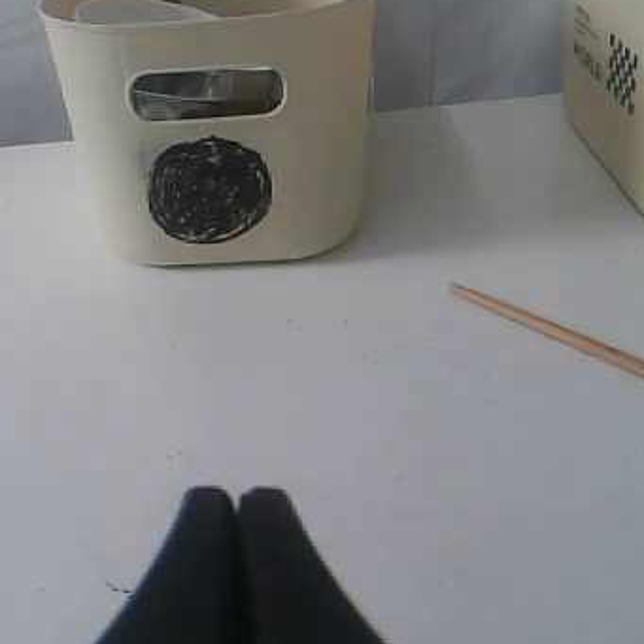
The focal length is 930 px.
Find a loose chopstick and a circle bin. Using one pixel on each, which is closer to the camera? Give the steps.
Loose chopstick: at (643, 371), depth ≈ 41.6 cm
Circle bin: at (218, 85), depth ≈ 46.8 cm
Comparison: 41.6 < 46.8
Closer to the camera: loose chopstick
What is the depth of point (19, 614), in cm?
32.8
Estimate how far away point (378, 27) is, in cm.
74.2
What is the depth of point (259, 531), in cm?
10.2
